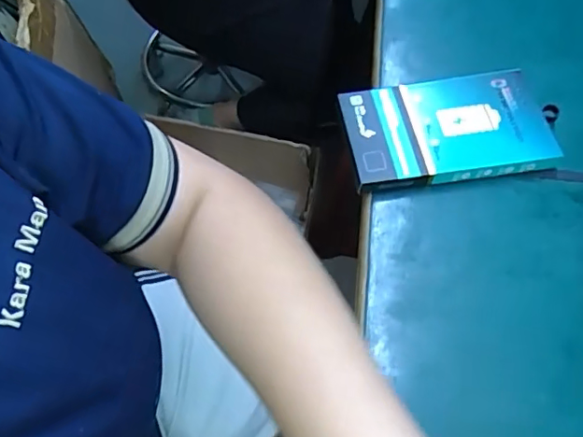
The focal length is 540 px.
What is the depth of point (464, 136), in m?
0.357
